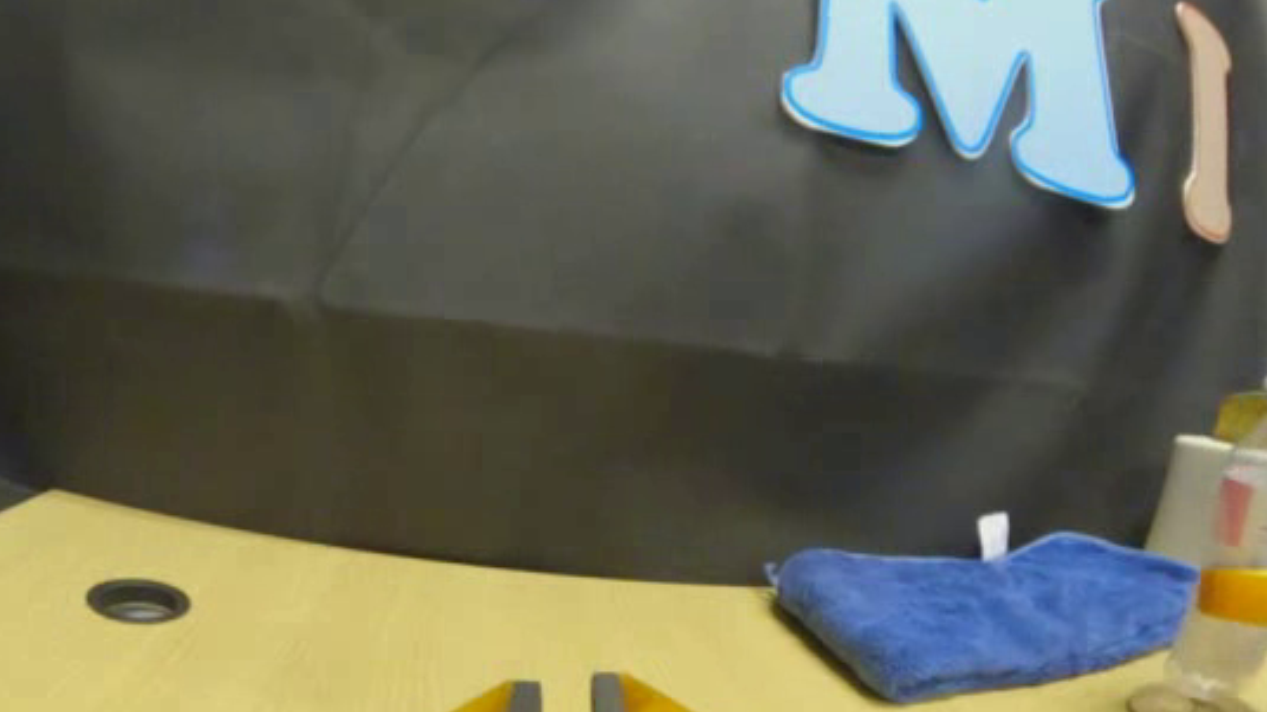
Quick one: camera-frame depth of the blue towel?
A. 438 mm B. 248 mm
A
